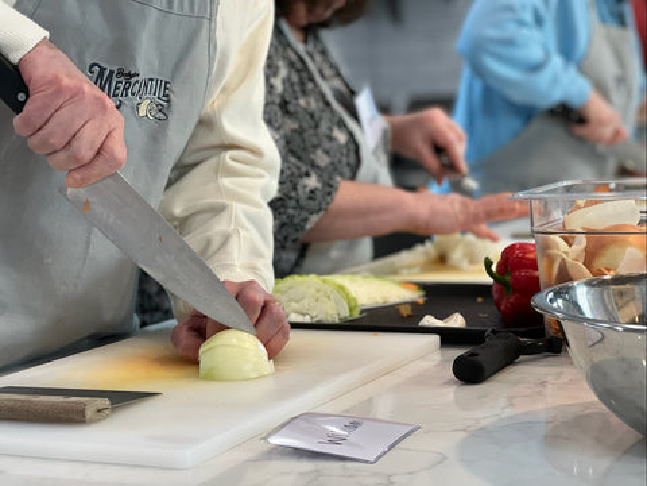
Q1. please estimate depth for the red bell pepper located at (515,284)
(Unit: cm)
A1. ~153 centimeters

Q2. Which is farther away in this picture, the printed card on counter located at (341,435) or pixel (299,122)?
A2. pixel (299,122)

Q3. Please tell me the depth of the halved onion located at (233,357) as seen from the camera. (Unit: cm)
A3. ~129 centimeters

Q4. Depth check: which is nearer the camera, pixel (620,242) or pixel (41,110)?
A4. pixel (41,110)

